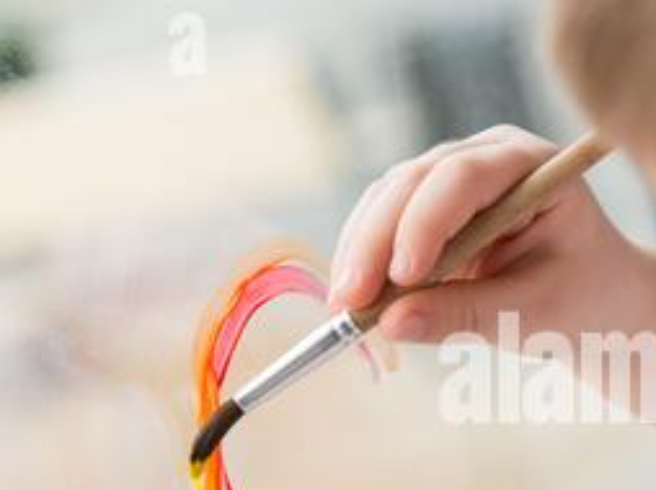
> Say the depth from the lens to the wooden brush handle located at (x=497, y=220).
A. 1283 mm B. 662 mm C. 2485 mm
B
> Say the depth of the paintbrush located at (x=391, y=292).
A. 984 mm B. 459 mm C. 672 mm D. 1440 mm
C
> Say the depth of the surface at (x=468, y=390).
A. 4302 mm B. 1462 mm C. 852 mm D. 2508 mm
C
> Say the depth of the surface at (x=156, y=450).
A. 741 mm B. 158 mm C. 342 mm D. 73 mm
A
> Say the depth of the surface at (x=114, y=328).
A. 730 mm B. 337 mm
A
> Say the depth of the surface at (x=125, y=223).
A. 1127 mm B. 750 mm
B
